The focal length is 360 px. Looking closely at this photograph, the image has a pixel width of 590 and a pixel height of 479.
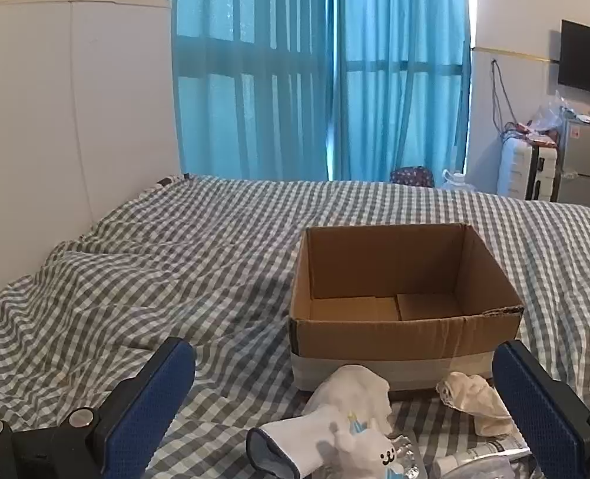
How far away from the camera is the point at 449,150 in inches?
88.46

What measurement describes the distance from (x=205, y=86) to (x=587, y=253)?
113.3cm

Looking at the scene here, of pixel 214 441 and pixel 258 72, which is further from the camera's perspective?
pixel 258 72

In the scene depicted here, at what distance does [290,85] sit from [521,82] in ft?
4.711

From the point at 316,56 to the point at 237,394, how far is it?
6.734 feet

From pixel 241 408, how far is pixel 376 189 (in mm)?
569

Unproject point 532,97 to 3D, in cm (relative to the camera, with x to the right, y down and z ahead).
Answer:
(144.9, -90.0, 177.2)

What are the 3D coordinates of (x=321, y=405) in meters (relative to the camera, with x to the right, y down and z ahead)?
(0.018, 0.132, 0.266)

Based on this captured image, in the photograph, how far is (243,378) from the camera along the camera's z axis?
14.18 inches

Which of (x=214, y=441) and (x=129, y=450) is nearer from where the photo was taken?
(x=129, y=450)

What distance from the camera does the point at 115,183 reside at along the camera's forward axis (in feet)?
2.379

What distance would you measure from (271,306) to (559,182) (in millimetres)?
1894

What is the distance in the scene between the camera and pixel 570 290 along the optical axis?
1.328ft

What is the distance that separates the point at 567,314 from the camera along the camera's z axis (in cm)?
36.8

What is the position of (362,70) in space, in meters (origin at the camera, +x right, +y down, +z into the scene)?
(0.421, -1.121, 2.191)

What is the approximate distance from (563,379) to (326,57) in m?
2.280

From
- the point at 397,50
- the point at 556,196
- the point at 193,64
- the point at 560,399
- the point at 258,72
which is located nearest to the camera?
the point at 560,399

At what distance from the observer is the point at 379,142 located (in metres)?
2.372

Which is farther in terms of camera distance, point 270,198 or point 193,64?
point 193,64

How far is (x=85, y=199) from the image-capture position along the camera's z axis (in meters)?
0.651

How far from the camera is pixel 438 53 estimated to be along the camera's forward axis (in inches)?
78.66

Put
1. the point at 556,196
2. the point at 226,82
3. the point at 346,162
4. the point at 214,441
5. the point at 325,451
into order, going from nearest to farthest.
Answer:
the point at 325,451, the point at 214,441, the point at 226,82, the point at 556,196, the point at 346,162

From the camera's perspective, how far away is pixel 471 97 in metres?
1.966
